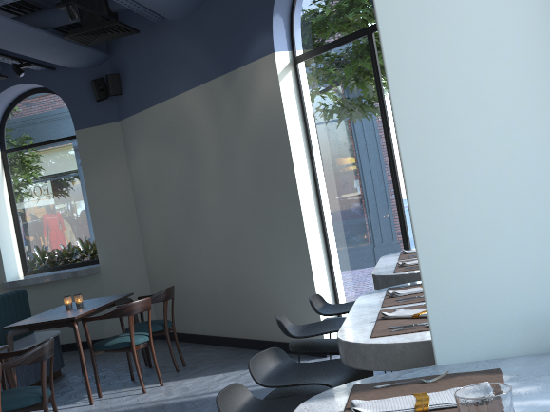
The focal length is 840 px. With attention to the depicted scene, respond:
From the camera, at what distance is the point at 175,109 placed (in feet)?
29.2

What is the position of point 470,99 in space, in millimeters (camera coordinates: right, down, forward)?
(441, -241, 1968)

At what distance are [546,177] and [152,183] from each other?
26.0 feet

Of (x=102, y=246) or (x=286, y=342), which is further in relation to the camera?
(x=102, y=246)

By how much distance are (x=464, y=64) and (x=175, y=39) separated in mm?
7008

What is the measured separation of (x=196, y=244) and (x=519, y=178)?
7179 millimetres

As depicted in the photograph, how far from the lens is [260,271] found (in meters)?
8.03

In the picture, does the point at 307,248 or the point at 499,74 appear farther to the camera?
the point at 307,248

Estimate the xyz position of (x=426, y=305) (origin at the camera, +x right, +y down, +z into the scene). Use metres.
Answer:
(0.35, 0.23, 2.00)

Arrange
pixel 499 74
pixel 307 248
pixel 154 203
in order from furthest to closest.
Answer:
pixel 154 203 > pixel 307 248 > pixel 499 74

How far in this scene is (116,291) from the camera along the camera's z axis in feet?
33.3

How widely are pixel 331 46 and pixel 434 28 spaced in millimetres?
5105

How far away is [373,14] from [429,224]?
15.9 feet

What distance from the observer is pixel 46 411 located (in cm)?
530

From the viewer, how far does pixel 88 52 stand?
9442 millimetres

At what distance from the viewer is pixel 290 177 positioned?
24.3 ft

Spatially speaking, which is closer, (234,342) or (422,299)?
(422,299)

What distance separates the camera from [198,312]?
918 cm

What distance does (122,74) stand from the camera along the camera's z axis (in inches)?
387

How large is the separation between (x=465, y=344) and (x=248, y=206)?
6.08m

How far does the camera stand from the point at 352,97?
6913 millimetres

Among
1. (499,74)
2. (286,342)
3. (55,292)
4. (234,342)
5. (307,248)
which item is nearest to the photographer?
(499,74)

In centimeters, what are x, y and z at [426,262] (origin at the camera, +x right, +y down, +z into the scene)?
(35, 13, 200)
